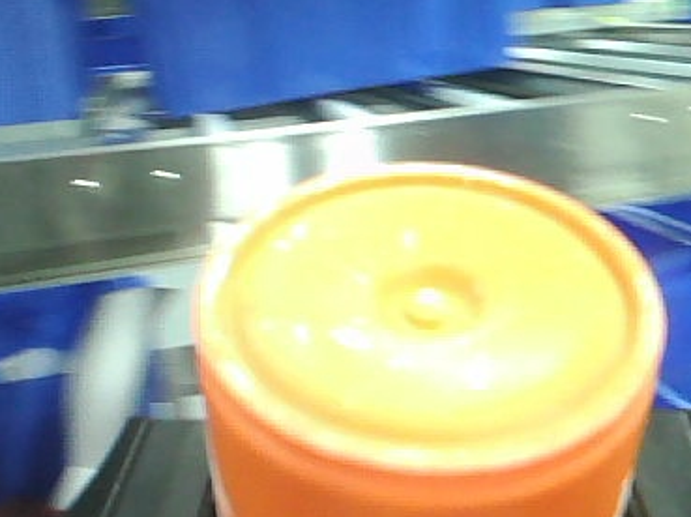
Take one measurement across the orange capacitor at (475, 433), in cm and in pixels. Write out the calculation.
Actual span ≈ 4.0 cm
Edge pixels: (208, 433), (643, 433)
Apparent span = 643 - 208 = 435 px
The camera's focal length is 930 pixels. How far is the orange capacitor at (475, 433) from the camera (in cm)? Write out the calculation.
Depth = focal length * actual span / apparent span = 930 * 4.0 / 435 = 8.6 cm
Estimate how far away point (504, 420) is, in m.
0.079
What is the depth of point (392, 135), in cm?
79.4
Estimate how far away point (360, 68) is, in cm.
109.1
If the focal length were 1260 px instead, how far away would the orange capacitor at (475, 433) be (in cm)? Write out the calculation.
Depth = focal length * actual span / apparent span = 1260 * 4.0 / 435 = 11.6 cm
